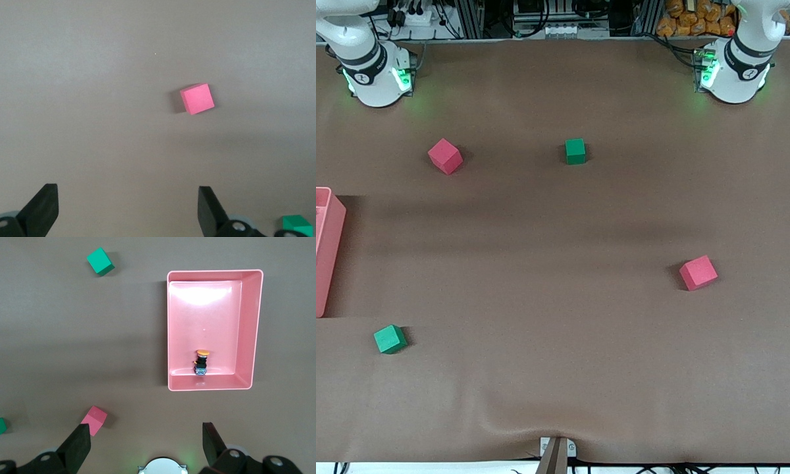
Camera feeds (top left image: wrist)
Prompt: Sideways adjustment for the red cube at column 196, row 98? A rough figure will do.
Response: 14 centimetres to the right

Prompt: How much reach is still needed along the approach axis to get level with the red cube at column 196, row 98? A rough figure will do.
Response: roughly 41 centimetres

